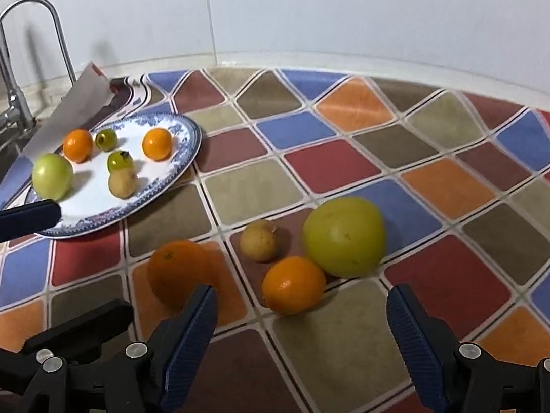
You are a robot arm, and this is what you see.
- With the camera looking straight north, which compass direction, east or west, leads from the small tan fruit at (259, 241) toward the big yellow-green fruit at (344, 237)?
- east
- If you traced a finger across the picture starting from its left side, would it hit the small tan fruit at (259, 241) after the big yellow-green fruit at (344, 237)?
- no
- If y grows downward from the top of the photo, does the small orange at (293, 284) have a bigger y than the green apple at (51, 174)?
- yes
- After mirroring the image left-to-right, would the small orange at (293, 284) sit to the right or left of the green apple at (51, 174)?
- left
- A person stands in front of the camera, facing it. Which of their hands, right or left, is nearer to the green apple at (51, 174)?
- right
